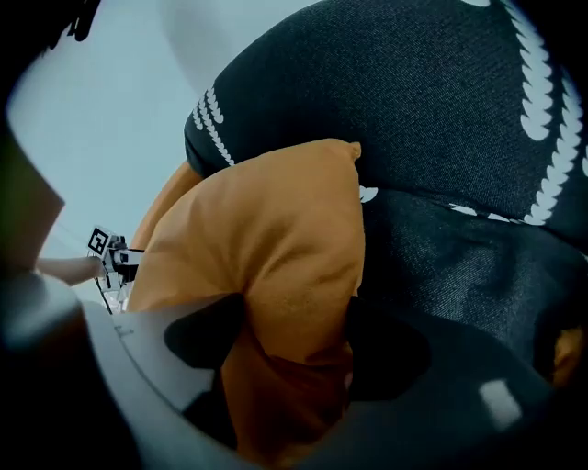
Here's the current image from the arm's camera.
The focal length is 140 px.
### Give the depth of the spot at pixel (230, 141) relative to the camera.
From the lens, the spot at pixel (230, 141) is about 296 millimetres away.

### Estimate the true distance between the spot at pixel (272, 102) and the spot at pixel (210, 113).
Measured in 3D, the distance from the spot at pixel (272, 102) to the spot at pixel (210, 113) is 213 millimetres.

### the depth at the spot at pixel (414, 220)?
Relative to the camera, the spot at pixel (414, 220) sits at a depth of 137 millimetres.

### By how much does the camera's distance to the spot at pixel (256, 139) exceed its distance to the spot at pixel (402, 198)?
The spot at pixel (256, 139) sits deeper in the scene than the spot at pixel (402, 198), by 89 millimetres.

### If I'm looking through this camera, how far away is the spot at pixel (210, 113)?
Along the camera's viewing axis, the spot at pixel (210, 113) is 253 millimetres out.

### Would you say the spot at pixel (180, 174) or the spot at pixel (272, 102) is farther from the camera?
Comparing how far the spot at pixel (180, 174) and the spot at pixel (272, 102) are from the camera, the farther is the spot at pixel (180, 174).

